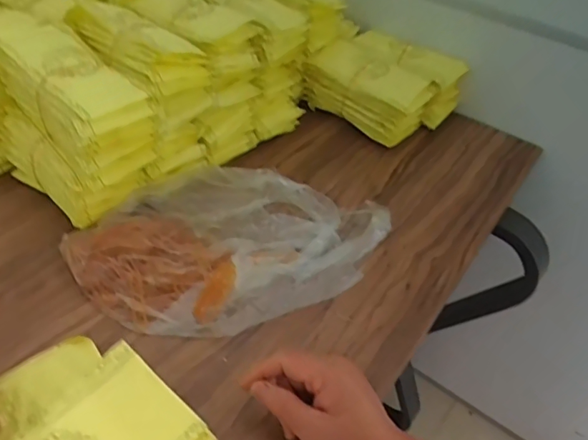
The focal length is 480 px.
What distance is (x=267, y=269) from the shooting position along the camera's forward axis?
0.474 metres

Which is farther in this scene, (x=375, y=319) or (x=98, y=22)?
(x=98, y=22)

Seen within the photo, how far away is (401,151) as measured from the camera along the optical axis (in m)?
0.683

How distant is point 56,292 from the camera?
495 millimetres

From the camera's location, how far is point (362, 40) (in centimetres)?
78.0

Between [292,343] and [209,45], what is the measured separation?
35.0cm

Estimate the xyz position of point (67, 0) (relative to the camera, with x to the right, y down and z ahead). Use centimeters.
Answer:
(-28.6, -27.8, 60.6)

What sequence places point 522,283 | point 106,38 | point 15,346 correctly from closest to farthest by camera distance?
point 15,346 < point 106,38 < point 522,283

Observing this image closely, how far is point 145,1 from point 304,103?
0.881 ft

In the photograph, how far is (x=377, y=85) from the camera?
0.669 meters

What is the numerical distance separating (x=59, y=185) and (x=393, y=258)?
0.380m

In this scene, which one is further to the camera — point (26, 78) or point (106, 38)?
point (106, 38)

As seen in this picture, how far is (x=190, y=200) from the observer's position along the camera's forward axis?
561 mm

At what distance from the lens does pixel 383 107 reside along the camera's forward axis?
676 mm

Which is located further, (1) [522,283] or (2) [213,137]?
(1) [522,283]

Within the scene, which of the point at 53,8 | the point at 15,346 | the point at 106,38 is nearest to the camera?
the point at 15,346

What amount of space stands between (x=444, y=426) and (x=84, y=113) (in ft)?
3.911

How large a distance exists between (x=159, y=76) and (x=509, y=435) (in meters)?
1.233

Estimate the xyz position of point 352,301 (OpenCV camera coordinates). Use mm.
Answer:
(62, 86, 507)

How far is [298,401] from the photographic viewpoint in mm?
372

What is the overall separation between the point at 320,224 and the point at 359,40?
0.379 meters

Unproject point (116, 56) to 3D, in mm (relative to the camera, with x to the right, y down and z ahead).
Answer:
(-192, -178, 521)

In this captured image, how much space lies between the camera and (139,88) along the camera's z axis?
1.593 ft
